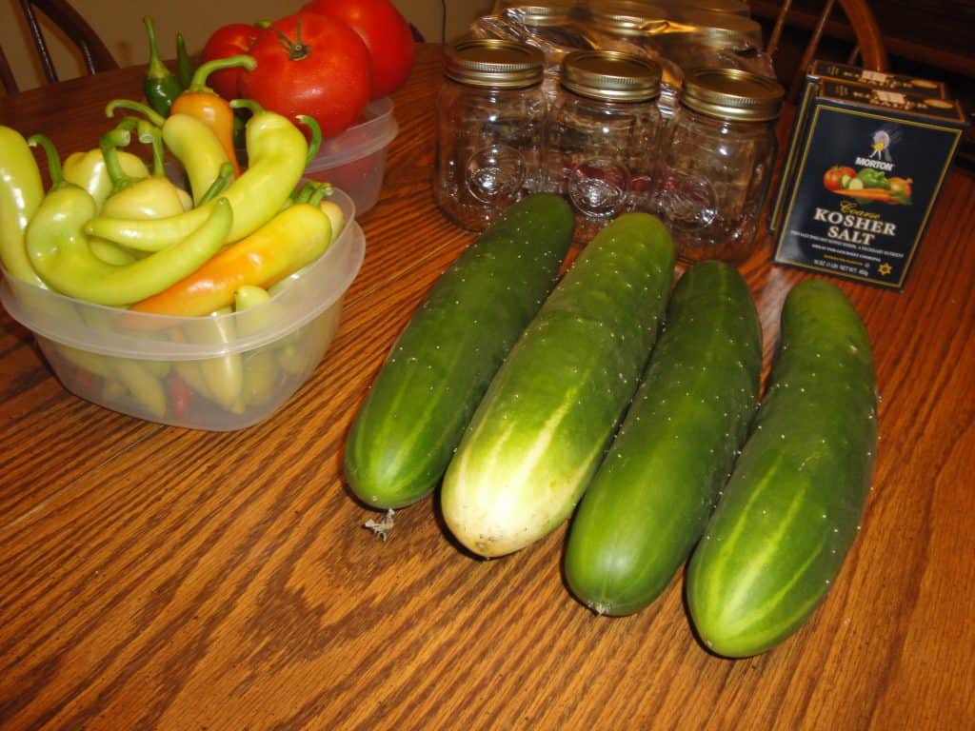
point-to-point distance the long green cucumber seen at column 792, row 482–the morton kosher salt box seen at column 865, row 179 (centimetres): 31.4
the morton kosher salt box seen at column 865, row 179 grip opening (centimetres): 10.4
true width of the glass mason jar seen at column 718, row 164 (centimetres): 8.1
the long green cucumber seen at column 792, row 482 width (centimetres): 6.4
